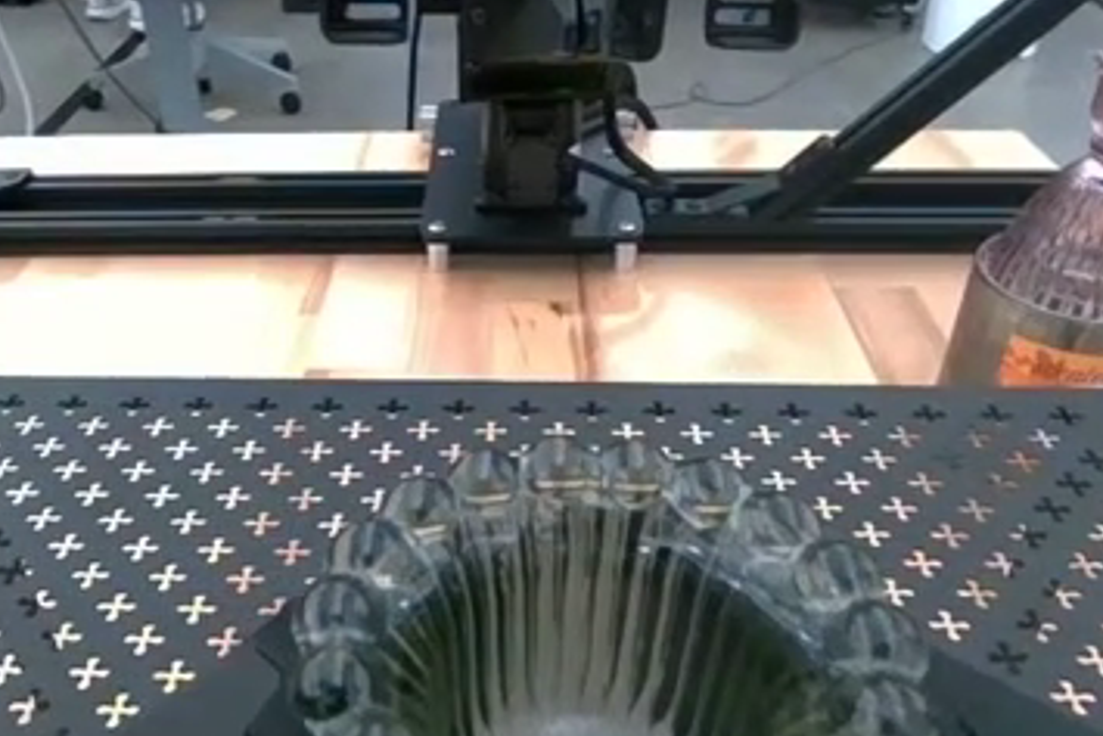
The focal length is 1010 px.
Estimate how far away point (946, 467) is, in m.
0.222
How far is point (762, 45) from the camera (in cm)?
38.9
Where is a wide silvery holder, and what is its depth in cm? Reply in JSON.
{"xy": [672, 650], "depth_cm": 8.3}
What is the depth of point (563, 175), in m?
0.565
